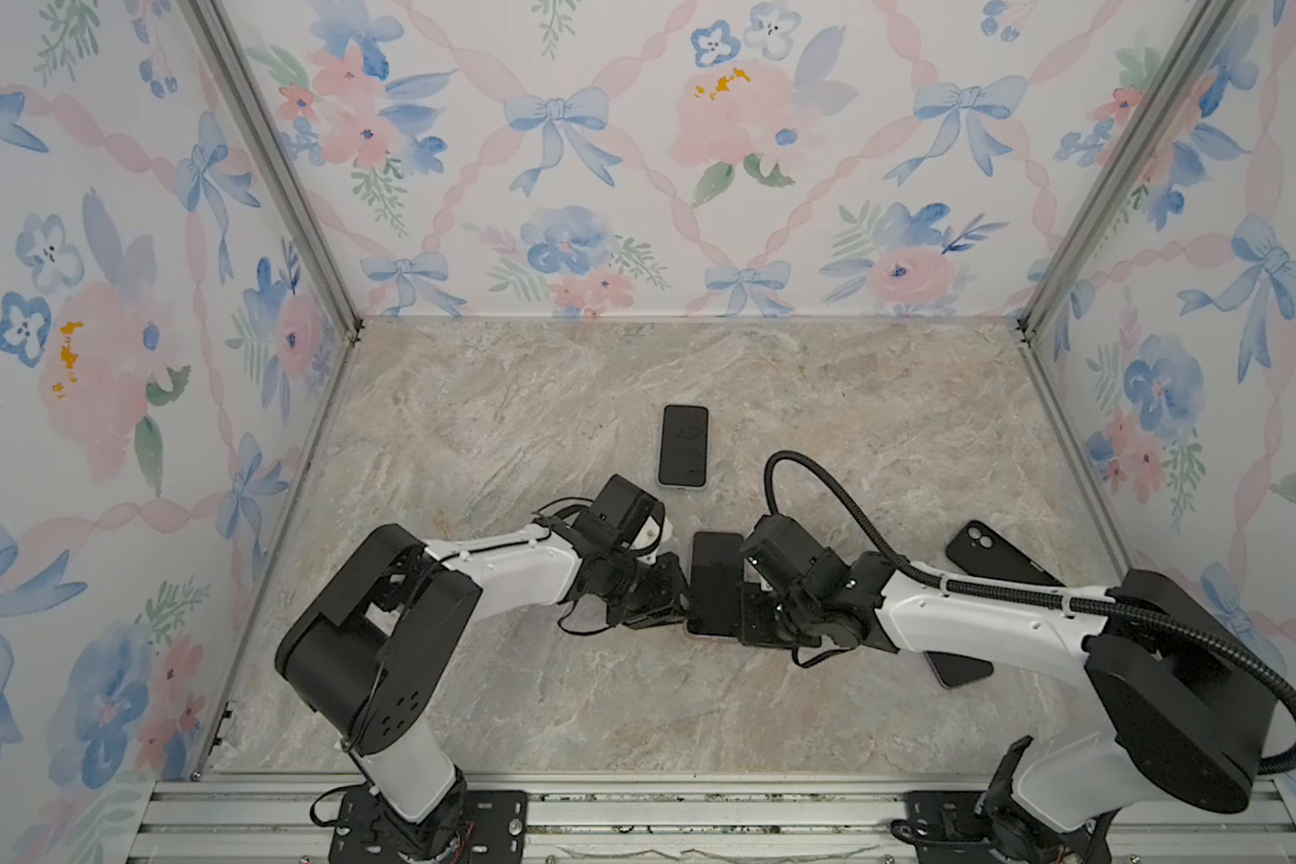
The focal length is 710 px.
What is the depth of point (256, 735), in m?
0.821
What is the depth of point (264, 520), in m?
1.015
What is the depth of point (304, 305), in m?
1.144
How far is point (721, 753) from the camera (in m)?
0.810
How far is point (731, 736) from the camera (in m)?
0.821
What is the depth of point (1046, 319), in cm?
122.8
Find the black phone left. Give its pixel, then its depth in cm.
(683, 432), 107.7 cm
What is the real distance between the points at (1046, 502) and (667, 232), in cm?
68.6
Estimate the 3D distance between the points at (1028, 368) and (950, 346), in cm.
13.3
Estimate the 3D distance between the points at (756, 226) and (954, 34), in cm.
36.4
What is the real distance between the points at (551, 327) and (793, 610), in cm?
68.5
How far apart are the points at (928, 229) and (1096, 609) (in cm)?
77.4
